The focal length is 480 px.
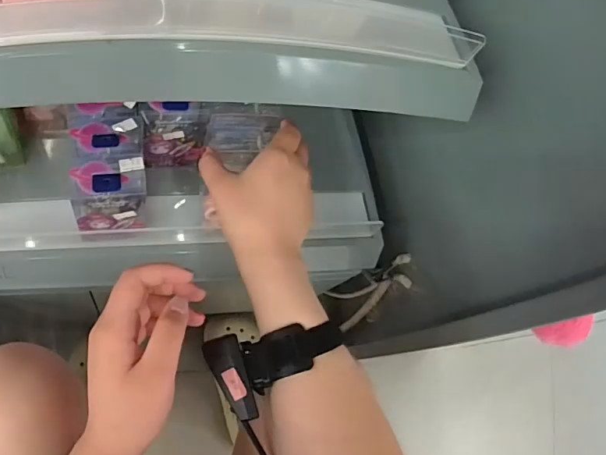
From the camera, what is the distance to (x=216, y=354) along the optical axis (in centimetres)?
36.1

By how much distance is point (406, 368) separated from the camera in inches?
41.86

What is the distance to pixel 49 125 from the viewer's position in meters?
0.484

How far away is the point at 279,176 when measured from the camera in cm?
39.0

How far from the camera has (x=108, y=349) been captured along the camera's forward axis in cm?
27.6

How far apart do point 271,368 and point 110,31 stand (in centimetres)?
27.3

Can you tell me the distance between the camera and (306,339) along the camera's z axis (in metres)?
0.342

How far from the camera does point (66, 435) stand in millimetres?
302

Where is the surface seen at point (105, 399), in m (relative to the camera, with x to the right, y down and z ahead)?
(-0.122, 0.111, 0.273)

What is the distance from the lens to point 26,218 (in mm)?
438

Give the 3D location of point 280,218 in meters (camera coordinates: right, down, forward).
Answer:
(-0.018, -0.007, 0.383)

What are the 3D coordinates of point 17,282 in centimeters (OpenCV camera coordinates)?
(-31.4, 6.0, 46.2)

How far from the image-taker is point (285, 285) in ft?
1.190
